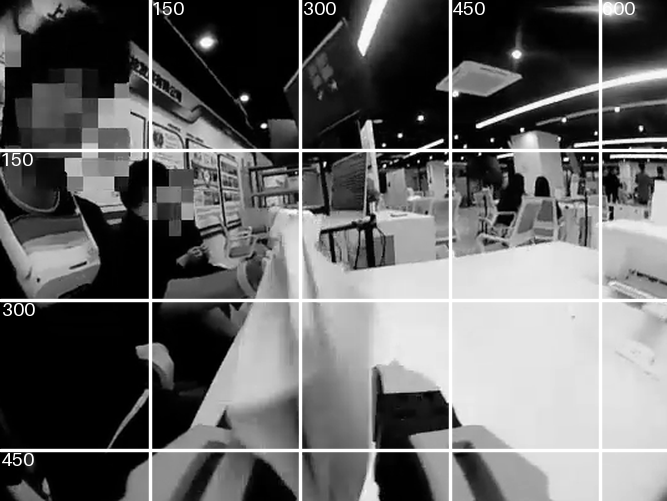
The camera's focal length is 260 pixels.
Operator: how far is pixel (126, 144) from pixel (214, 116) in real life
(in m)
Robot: 2.12 m or so.
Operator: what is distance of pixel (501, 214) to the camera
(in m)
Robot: It's 2.93 m away.
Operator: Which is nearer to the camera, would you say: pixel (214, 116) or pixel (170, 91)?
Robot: I'd say pixel (170, 91).
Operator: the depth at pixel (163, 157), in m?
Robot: Roughly 1.92 m from the viewpoint.
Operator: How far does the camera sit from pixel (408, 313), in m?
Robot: Approximately 0.47 m.
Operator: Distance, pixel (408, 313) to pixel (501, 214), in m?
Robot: Best guess: 3.28 m.
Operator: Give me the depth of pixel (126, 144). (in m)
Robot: Roughly 1.36 m.
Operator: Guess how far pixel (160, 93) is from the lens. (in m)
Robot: I'd say 1.71 m.
